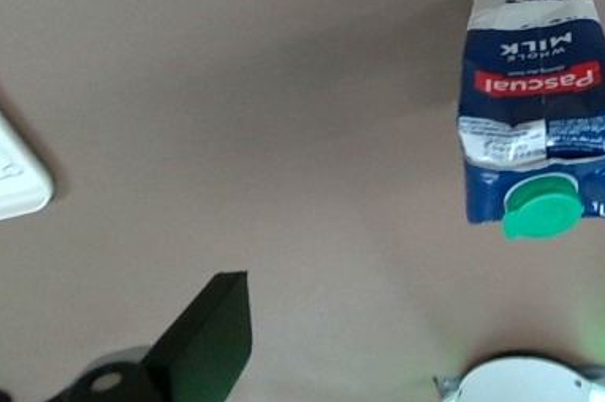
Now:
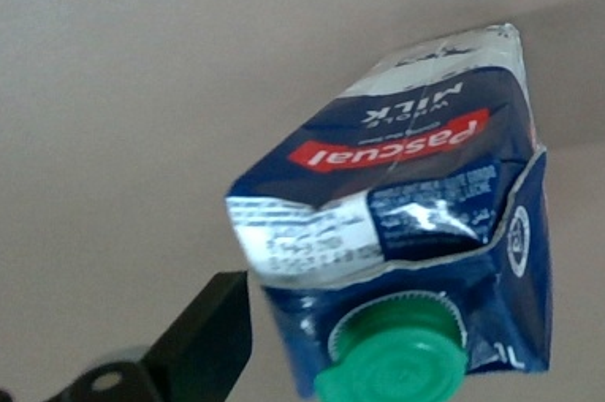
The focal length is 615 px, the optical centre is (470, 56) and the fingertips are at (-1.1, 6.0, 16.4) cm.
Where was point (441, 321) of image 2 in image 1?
[571, 190]
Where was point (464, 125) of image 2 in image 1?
[584, 73]
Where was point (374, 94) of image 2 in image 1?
[499, 28]
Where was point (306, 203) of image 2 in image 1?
[507, 123]
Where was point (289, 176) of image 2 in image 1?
[483, 101]
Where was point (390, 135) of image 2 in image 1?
[529, 70]
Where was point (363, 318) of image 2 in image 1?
[529, 186]
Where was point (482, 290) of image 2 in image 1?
[596, 175]
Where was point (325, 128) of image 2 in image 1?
[479, 59]
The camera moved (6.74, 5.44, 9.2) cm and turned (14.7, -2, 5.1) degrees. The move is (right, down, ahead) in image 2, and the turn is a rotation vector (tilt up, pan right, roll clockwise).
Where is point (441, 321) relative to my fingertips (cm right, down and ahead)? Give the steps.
Same point in image 1: (571, 190)
Lens distortion: small
Without the rotation = (571, 190) rotated by (-14.7, 2, -5.1) degrees = (624, 359)
Shift in x = 624 - 441 = 183 px
Pixels from centre = 624 - 470 = 154 px
Depth = (focal length * move right - pixels from centre * move ahead) / shift = (615 * 6.74 - 154 * 9.2) / 183 = (4145.1 - 1416.8) / 183 = 2728.3 / 183 = 14.9 cm
Right of the camera = (x - centre x) * depth / focal length = (441 - 470) * 14.9 / 615 = -0.7 cm
Down from the camera = (y - centre y) * depth / focal length = (321 - 56) * 14.9 / 615 = 6.4 cm
From the fingertips = (right, down, depth) - fingertips = (-0.7, 6.4, 14.9) - (-1.1, 6.0, 16.4) = (0.4, 0.4, -1.5) cm
If I closed now, would that point be between the fingertips? yes
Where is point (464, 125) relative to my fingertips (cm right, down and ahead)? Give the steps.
Same point in image 1: (584, 73)
Lens distortion: small
Without the rotation = (584, 73) rotated by (-14.7, 2, -5.1) degrees = (620, 224)
Shift in x = 620 - 464 = 156 px
Pixels from centre = 620 - 470 = 150 px
Depth = (focal length * move right - pixels from centre * move ahead) / shift = (615 * 6.74 - 150 * 9.2) / 156 = (4145.1 - 1380) / 156 = 2765.1 / 156 = 17.7 cm
Right of the camera = (x - centre x) * depth / focal length = (464 - 470) * 17.7 / 615 = -0.2 cm
Down from the camera = (y - centre y) * depth / focal length = (125 - 56) * 17.7 / 615 = 2.0 cm
From the fingertips = (right, down, depth) - fingertips = (-0.2, 2.0, 17.7) - (-1.1, 6.0, 16.4) = (0.9, -4.0, 1.3) cm
If I closed now, would that point be between the fingertips? no
